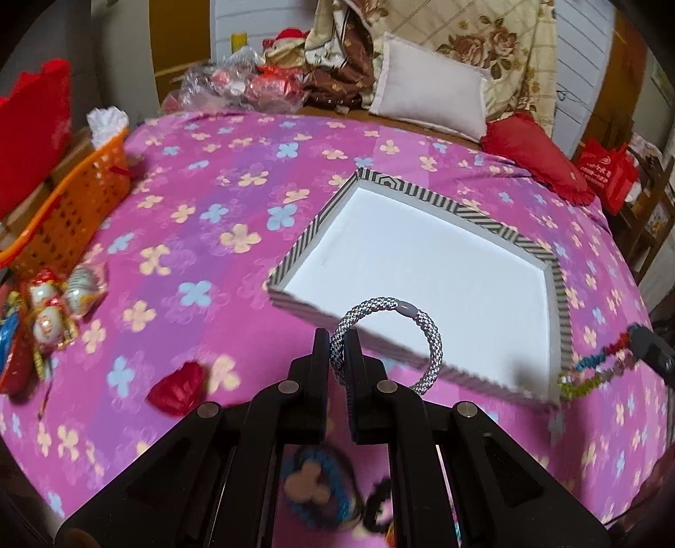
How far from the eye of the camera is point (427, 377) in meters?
0.123

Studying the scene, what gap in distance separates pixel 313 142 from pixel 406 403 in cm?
49.3

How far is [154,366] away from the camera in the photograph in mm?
193

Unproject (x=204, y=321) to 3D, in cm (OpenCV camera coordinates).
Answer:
(-12.6, 4.5, 22.8)

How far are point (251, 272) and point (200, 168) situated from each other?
10.40 inches

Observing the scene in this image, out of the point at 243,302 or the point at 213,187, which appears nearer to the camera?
the point at 243,302

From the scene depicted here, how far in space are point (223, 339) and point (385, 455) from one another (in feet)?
0.572

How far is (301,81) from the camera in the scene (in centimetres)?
65.1

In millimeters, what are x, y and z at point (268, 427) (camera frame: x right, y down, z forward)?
(-18, 41, 60)

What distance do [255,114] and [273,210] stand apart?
440mm

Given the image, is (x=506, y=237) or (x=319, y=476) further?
(x=506, y=237)

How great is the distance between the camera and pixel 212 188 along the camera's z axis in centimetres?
35.3

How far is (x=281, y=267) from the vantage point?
23.1 cm

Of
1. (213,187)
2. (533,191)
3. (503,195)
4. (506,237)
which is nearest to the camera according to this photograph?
(506,237)

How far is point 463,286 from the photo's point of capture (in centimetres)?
27.6

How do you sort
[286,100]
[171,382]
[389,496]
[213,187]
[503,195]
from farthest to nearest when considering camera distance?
[286,100] > [503,195] > [213,187] > [171,382] > [389,496]

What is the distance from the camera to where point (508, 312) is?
0.849 feet

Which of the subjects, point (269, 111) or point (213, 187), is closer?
point (213, 187)

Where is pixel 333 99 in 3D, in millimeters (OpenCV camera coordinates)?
(-3, -537, 661)

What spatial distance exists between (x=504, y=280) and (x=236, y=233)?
0.343 m

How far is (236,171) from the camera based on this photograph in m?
0.383

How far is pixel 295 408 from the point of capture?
2.90 inches

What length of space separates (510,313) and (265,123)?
60.7 cm
